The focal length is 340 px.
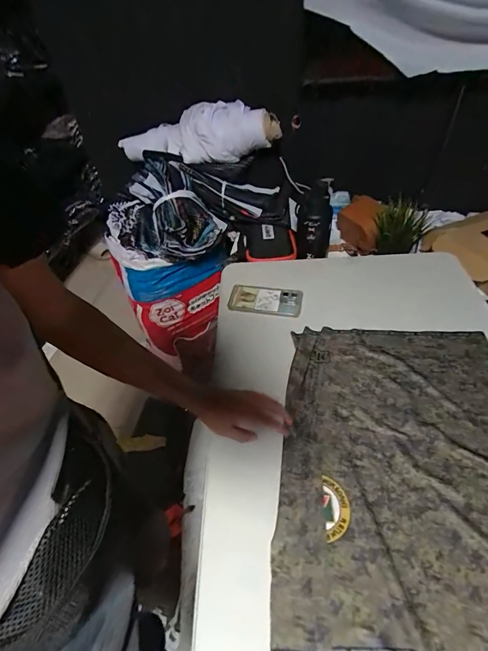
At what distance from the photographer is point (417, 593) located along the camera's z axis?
0.444 meters

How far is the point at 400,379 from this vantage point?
653mm

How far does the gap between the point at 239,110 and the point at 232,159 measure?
124 mm

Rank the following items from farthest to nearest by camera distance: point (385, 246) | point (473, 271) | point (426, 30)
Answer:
1. point (385, 246)
2. point (473, 271)
3. point (426, 30)

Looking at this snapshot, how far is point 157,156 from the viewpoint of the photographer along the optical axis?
1014mm

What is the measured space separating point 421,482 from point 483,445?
0.126m

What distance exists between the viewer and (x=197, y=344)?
1.369 metres

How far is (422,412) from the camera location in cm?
60.3

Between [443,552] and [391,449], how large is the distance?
14.6 centimetres

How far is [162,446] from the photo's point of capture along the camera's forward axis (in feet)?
4.634

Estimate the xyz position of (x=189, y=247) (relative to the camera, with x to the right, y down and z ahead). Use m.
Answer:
(-0.154, -0.221, 0.977)

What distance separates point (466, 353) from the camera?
2.203 ft

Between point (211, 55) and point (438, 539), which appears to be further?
point (211, 55)

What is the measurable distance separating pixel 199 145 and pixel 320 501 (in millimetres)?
919

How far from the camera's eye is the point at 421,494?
20.57 inches

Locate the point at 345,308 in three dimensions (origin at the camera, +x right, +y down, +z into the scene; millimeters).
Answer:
(282, -46, 954)

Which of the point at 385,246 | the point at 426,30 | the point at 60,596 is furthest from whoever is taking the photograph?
the point at 385,246

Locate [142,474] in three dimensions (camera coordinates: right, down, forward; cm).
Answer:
(-40.5, 59.6, 137.4)

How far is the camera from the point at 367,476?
21.31 inches

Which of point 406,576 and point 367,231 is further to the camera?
point 367,231

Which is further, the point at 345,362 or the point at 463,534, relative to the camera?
the point at 345,362

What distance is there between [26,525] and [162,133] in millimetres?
1041

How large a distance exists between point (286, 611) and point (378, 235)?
2.971ft
